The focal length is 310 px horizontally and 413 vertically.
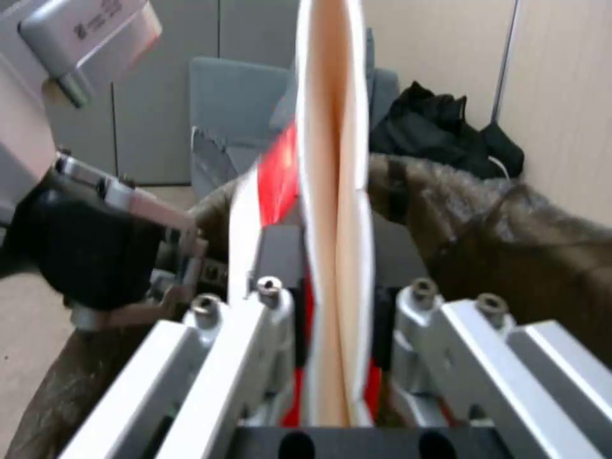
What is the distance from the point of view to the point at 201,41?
161.4 centimetres

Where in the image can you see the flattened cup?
[331, 159]

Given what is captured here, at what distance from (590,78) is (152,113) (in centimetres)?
172.3

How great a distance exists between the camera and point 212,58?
62.38 inches

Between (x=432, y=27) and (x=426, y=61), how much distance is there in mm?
87

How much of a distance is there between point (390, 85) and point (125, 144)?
130.7 cm

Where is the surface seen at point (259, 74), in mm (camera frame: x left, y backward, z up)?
(250, -1638, 623)

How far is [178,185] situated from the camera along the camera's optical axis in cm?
177.2

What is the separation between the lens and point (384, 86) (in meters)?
1.249

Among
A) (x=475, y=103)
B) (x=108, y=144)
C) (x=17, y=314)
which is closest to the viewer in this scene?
(x=17, y=314)

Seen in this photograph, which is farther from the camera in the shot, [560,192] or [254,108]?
[254,108]

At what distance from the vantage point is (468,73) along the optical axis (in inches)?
40.30

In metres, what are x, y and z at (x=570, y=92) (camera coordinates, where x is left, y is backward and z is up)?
(-0.684, -0.801, 0.275)

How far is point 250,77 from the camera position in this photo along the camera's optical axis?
162.5 cm

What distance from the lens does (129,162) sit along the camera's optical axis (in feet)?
5.284

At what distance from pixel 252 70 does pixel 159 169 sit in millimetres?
639

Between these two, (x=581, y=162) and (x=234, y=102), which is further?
(x=234, y=102)

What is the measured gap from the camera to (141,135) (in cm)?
160.4
